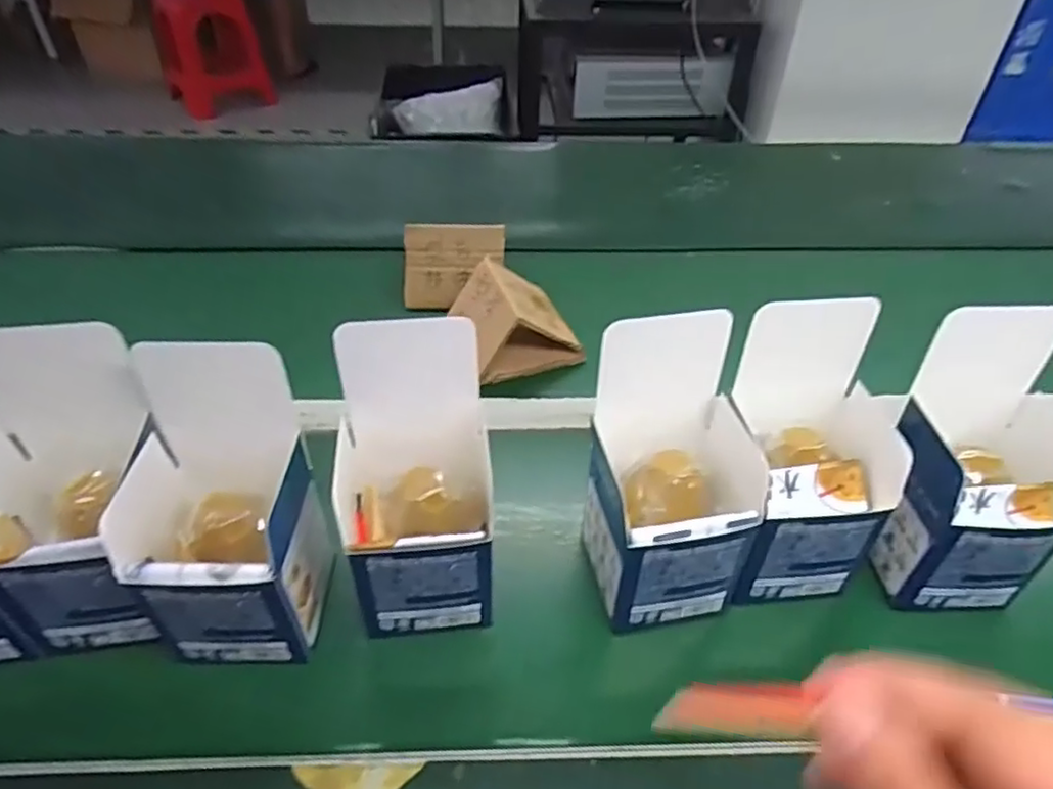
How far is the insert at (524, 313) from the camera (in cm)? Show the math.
Edges: (482, 258), (538, 373)
Physical span ≈ 12.2 cm
Apparent span = √((538 − 482)² + (373 − 258)²) = 128 px
Focal length ≈ 660 px
Depth = focal length × physical span ÷ apparent span = 660 × 12.2 ÷ 128 = 62.9 cm
